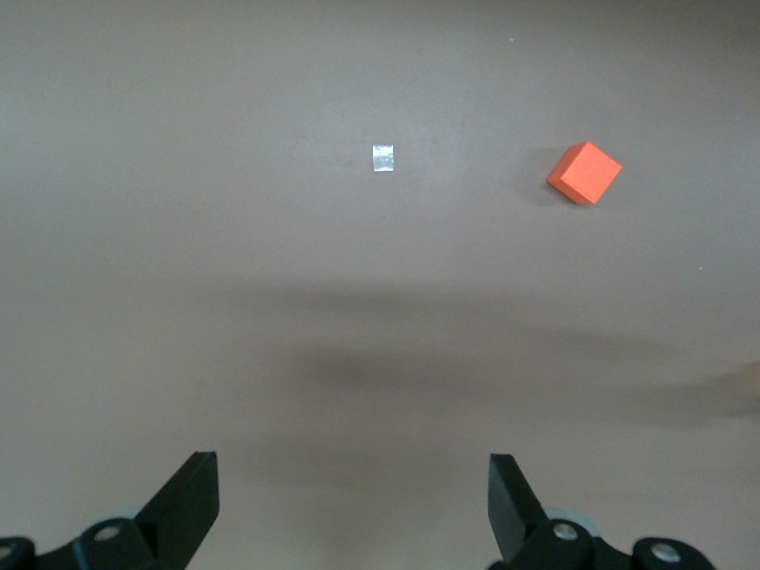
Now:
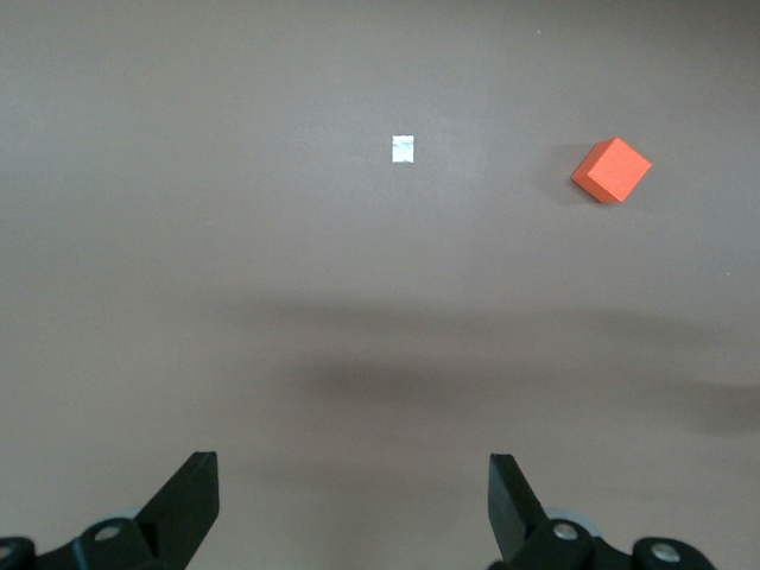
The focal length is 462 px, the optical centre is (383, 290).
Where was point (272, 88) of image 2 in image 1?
[254, 102]
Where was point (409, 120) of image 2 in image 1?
[388, 129]
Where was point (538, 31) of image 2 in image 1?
[510, 39]
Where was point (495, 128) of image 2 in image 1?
[472, 135]
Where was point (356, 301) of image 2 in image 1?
[344, 305]
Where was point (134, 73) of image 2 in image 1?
[120, 91]
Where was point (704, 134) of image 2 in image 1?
[673, 135]
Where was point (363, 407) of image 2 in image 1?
[354, 406]
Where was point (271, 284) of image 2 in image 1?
[261, 291]
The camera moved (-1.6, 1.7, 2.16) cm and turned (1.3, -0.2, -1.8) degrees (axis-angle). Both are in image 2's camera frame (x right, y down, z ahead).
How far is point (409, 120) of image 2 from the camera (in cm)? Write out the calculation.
In image 1: (388, 129)
Lens distortion: small
With the camera's turn undone = (388, 129) rotated by (-1.3, 0.2, 1.8) degrees = (394, 141)
Shift in y = 141 - 120 = 21 px
Pixels from centre = 141 - 290 = -149 px
Depth = (focal length · move down - pixels from centre · move ahead) / shift = (462 · 1.7 - (-149) · 2.16) / 21 = (785.4 - (-321.84)) / 21 = 1107.24 / 21 = 52.7 cm
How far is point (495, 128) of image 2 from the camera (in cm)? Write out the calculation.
In image 1: (472, 135)
Lens distortion: small
With the camera's turn undone = (472, 135) rotated by (-1.3, 0.2, 1.8) degrees = (478, 149)
Shift in y = 149 - 128 = 21 px
Pixels from centre = 149 - 290 = -141 px
Depth = (focal length · move down - pixels from centre · move ahead) / shift = (462 · 1.7 - (-141) · 2.16) / 21 = (785.4 - (-304.56)) / 21 = 1089.96 / 21 = 51.9 cm
